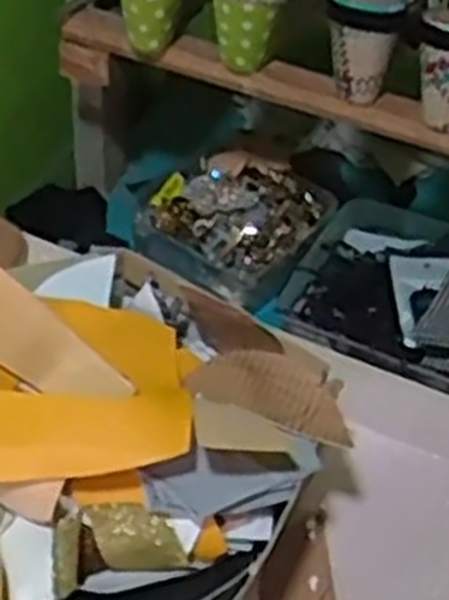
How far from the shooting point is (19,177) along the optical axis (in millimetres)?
1078

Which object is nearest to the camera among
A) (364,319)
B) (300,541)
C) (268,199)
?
(300,541)

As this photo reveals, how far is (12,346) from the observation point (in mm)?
594

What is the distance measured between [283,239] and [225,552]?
0.449 metres

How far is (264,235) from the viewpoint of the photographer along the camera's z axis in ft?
3.256

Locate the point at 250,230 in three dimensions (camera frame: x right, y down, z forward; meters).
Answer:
(0.025, -0.066, 0.992)

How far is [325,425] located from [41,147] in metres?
0.571

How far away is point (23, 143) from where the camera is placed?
3.441 ft

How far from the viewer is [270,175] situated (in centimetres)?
105.2

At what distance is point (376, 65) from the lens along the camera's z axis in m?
0.793

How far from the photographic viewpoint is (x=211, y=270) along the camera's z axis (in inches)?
38.25

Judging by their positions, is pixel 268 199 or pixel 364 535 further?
pixel 268 199

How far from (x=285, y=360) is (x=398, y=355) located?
27.0cm

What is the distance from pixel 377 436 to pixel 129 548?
0.229 metres

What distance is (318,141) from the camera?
47.13 inches

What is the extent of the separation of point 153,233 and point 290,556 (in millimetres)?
418

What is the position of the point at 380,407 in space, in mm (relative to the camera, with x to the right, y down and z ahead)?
(112, 77, 754)

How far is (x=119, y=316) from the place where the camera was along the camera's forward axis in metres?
0.620

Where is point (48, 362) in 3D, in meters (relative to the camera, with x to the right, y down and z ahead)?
(-0.102, 0.036, 0.602)

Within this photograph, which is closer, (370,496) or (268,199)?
(370,496)

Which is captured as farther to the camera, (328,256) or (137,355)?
(328,256)

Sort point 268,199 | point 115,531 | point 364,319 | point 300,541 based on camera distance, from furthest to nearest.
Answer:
point 268,199 > point 364,319 > point 300,541 > point 115,531

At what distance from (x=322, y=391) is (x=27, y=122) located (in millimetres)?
535
